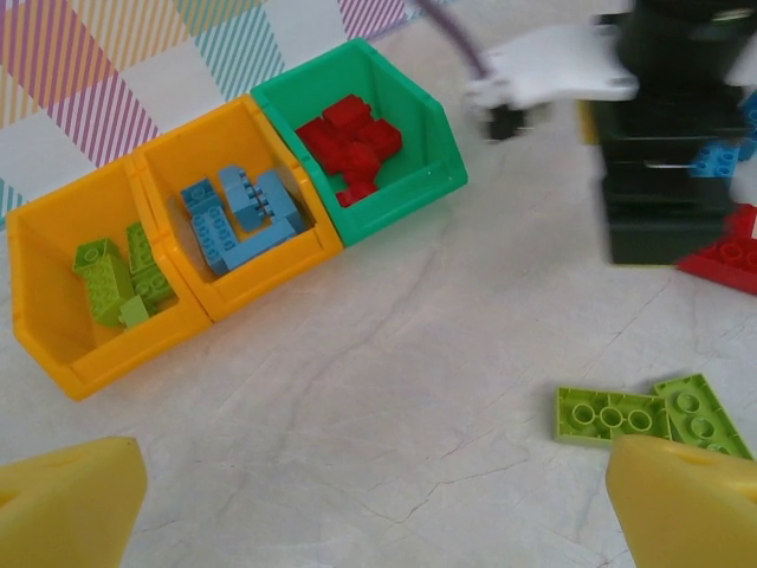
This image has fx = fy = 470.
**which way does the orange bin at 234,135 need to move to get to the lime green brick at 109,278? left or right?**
left

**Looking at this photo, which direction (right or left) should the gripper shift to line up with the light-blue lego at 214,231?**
left

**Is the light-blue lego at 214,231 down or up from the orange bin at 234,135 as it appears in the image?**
down

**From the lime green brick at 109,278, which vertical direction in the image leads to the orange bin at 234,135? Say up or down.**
up

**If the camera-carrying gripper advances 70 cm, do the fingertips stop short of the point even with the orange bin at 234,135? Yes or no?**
no

